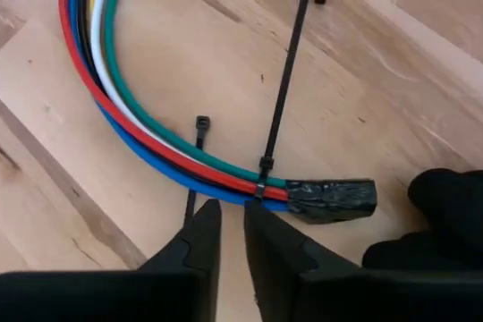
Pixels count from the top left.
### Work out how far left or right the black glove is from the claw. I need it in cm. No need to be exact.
8 cm right

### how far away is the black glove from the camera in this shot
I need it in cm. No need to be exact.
11 cm

